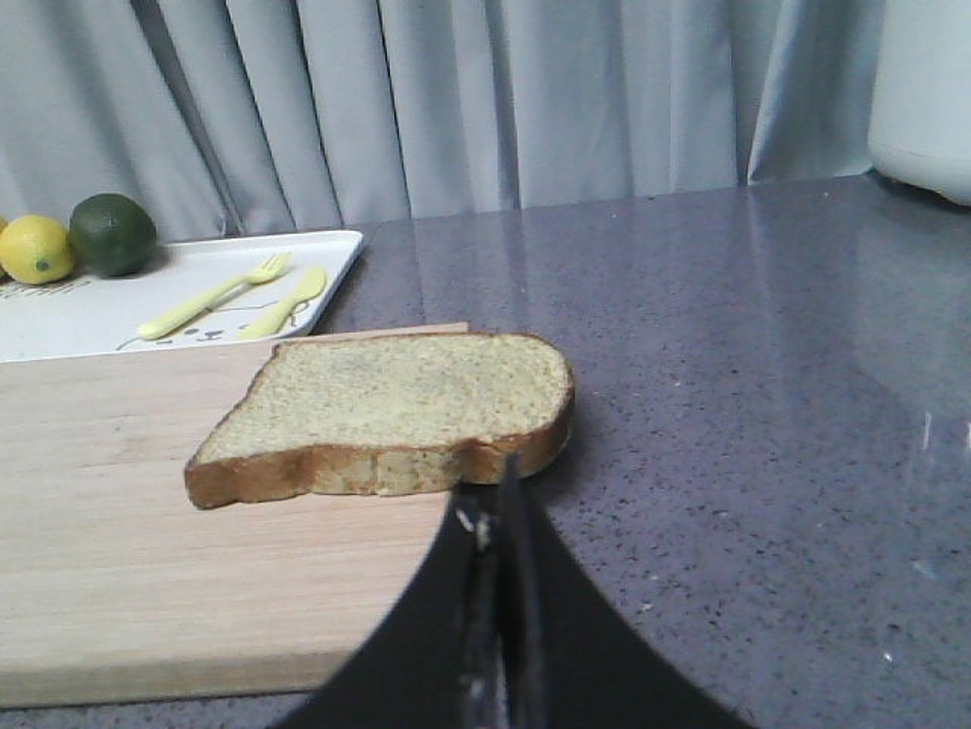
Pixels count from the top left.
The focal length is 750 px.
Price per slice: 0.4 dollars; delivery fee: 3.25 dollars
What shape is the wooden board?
The wooden board is flat and rectangular.
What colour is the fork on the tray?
The fork is pale yellow.
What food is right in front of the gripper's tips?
A slice of bread
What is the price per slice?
0.4 dollars
Along the approach direction, how far is the wooden cutting board at 105,515 past the fingertips in cm? Just the number.
14.2
Estimate the left/right move needed to align the gripper with the plain bread at 396,412. Report lengths in cm. Just the number. Use signs: + is right.
-3.8
does the tool need to go right to center on the wooden cutting board at 105,515
No
